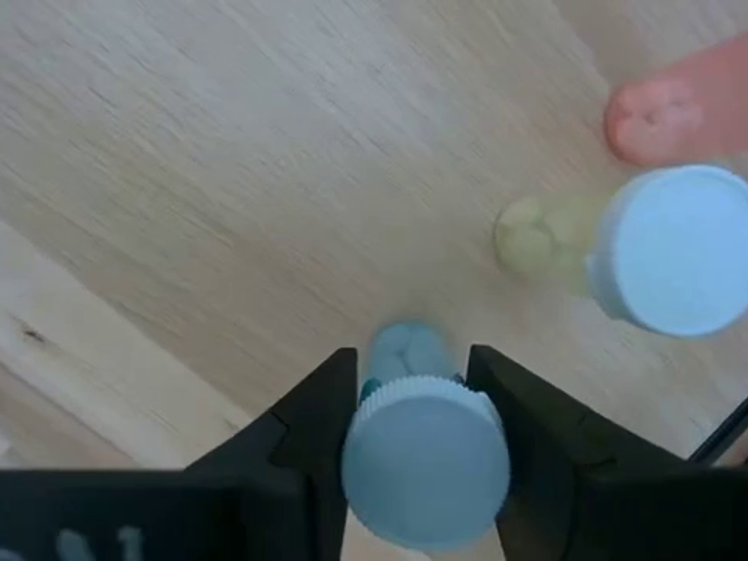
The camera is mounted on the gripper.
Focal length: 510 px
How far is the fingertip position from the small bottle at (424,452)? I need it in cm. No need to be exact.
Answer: 4 centimetres
